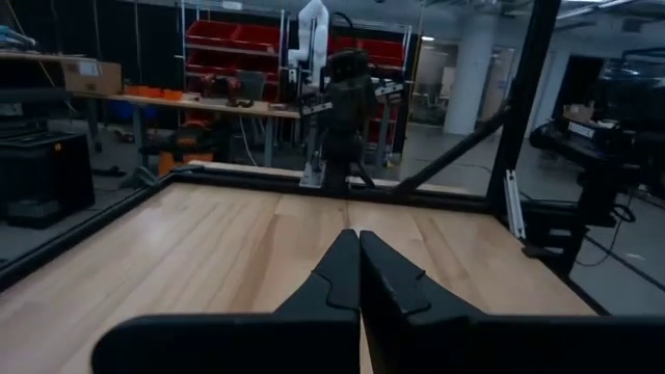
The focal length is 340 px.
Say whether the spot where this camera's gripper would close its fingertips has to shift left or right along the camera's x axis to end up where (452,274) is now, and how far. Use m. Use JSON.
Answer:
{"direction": "right", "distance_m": 0.164}

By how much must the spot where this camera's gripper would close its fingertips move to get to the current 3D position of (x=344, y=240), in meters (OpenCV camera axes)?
(-0.007, -0.005, -0.012)

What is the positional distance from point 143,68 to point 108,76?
1.226m

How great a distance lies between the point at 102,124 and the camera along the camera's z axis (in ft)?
12.554

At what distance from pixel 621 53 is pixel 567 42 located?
73.0 cm

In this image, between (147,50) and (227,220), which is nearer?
(227,220)

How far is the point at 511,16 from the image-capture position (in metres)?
4.508

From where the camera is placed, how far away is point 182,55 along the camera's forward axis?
348.1 centimetres

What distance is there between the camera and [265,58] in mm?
3537

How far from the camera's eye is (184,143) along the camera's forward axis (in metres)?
2.396

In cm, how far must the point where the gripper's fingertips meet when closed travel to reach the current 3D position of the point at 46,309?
41.1

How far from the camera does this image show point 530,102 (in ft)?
2.257

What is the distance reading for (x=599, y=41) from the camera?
446.4cm

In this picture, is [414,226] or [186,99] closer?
[414,226]

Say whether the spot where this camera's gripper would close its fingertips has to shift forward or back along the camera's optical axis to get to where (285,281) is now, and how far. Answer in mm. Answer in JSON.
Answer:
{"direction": "forward", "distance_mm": 331}

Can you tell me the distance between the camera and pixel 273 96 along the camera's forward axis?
3519 mm

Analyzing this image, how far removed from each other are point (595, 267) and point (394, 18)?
363.1 centimetres

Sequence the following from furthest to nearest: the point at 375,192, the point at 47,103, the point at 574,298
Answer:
the point at 47,103, the point at 375,192, the point at 574,298

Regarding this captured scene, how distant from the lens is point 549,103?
4.631m

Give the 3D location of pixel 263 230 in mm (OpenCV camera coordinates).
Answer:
(-122, 68, 574)

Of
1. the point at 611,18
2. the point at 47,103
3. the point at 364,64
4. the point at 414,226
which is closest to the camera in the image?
the point at 364,64

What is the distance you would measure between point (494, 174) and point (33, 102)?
141.53 inches

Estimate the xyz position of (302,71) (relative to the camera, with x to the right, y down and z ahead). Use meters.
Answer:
(-0.238, -0.889, 2.505)

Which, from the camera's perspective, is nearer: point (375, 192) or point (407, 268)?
point (407, 268)

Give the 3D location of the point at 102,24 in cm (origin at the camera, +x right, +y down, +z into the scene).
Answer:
(-237.0, -169.4, 339.4)

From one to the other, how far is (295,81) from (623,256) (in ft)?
9.338

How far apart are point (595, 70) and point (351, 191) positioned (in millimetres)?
5404
